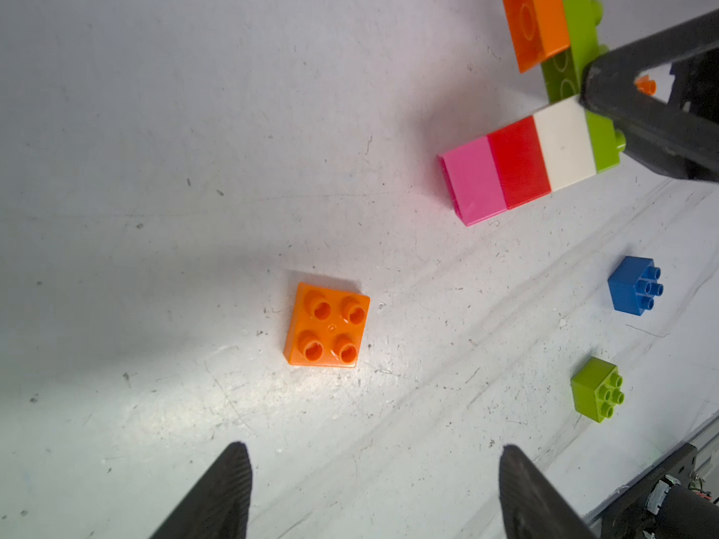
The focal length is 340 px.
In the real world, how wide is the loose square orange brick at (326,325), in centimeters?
3.3 centimeters
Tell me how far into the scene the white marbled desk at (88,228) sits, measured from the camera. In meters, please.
Roughly 0.108 meters from the viewpoint.
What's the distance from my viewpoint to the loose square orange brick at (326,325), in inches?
Its depth is about 5.7 inches.
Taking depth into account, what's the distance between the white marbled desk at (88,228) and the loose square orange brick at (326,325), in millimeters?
I'd say 87 millimeters.
